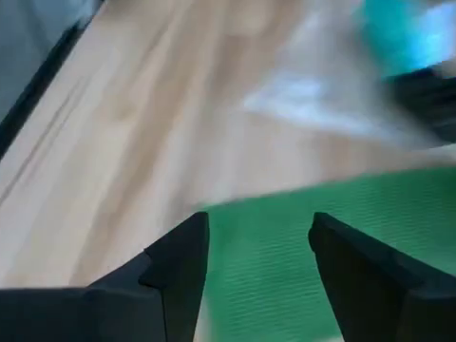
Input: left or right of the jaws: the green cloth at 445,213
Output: right
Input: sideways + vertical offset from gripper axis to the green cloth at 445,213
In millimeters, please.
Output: right by 136 millimeters, down by 46 millimeters
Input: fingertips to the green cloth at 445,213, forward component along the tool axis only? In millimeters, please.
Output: 94 millimeters
